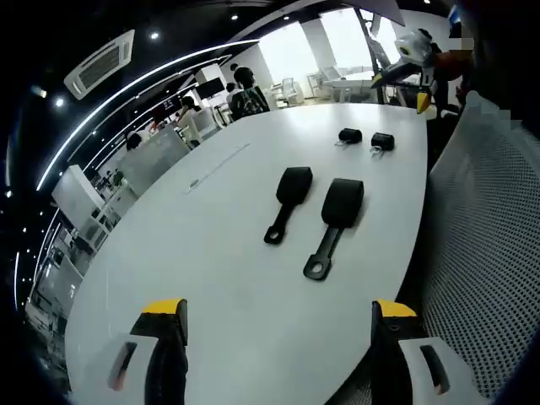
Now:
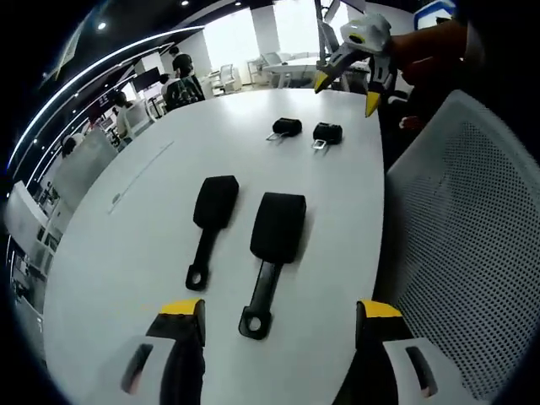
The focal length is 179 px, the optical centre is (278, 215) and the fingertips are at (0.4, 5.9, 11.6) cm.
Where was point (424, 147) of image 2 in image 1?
[456, 147]
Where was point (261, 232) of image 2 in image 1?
[330, 203]
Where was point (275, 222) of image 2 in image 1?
[341, 196]
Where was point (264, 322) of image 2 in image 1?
[324, 267]
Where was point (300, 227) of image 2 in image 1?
[359, 204]
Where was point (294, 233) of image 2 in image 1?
[354, 206]
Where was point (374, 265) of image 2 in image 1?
[411, 243]
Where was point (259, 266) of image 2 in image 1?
[326, 228]
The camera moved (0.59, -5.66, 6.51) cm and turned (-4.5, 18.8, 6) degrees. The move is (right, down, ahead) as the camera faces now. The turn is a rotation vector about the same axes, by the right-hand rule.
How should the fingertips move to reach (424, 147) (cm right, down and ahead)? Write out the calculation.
In image 1: (456, 147)
Lens distortion: too large to triangulate
Depth ~ 16.1 cm
Right of the camera ~ 19.0 cm
Down from the camera ~ -8.9 cm
Offset = (right, down, depth) - fingertips = (19.0, -8.9, 16.1) - (0.4, 5.9, 11.6) = (18.6, -14.8, 4.5) cm
Between the fingers? no
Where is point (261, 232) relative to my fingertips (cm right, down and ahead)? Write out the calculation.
In image 1: (330, 203)
Lens distortion: small
Corrected for the turn = (330, 203) rotated by (4.5, -18.8, -6) degrees = (268, 187)
Shift in y = 187 - 232 = -45 px
Pixels from centre = 187 - 215 = -28 px
Depth = (focal length * move down - pixels from centre * move ahead) / shift = (179 * (-5.66) - (-28) * 6.51) / (-45) = (-1013.14 - (-182.28)) / (-45) = -830.86 / (-45) = 18.5 cm
Right of the camera = (x - centre x) * depth / focal length = (261 - 278) * 18.5 / 179 = -1.8 cm
Down from the camera = (y - centre y) * depth / focal length = (232 - 215) * 18.5 / 179 = 1.8 cm
Offset = (right, down, depth) - fingertips = (-1.8, 1.8, 18.5) - (0.4, 5.9, 11.6) = (-2.2, -4.1, 6.9) cm
Between the fingers? no
